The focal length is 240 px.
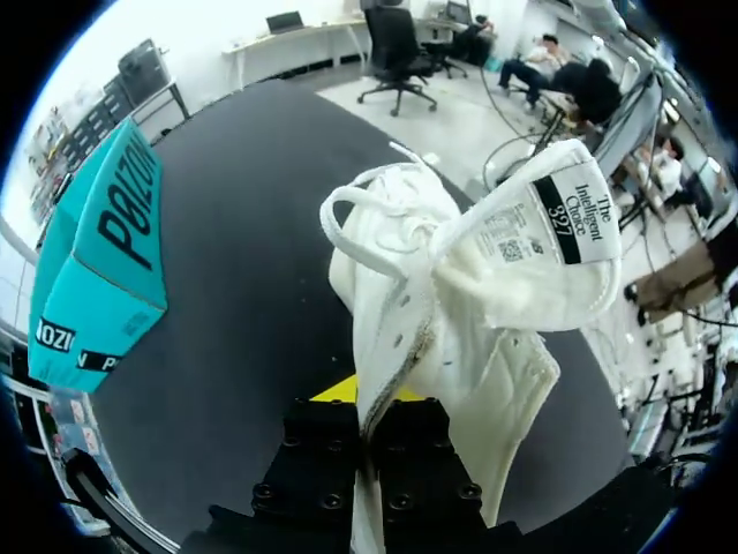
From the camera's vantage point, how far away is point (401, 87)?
154.9cm

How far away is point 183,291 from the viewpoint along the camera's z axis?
0.773 feet

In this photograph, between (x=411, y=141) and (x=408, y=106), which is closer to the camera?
(x=411, y=141)

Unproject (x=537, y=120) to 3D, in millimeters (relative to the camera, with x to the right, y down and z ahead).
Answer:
(1984, -1920, 1870)

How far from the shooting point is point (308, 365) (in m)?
0.21

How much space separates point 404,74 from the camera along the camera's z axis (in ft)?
4.56

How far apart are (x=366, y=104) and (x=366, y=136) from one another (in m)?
1.90

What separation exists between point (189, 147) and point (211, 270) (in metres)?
0.37

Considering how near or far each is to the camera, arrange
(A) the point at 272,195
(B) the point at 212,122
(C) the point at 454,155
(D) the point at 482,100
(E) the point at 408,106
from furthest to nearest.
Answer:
1. (D) the point at 482,100
2. (E) the point at 408,106
3. (C) the point at 454,155
4. (B) the point at 212,122
5. (A) the point at 272,195

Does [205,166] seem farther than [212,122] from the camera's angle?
No

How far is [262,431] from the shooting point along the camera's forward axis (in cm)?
18.4

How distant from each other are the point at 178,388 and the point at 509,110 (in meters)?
3.18

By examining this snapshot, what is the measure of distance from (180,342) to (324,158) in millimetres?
307

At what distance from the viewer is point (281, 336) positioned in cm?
21.9

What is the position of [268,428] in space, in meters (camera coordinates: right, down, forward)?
(-0.095, 0.136, 0.185)

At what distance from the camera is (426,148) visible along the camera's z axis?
4.775ft

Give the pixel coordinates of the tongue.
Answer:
[542,247]

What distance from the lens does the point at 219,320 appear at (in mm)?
224
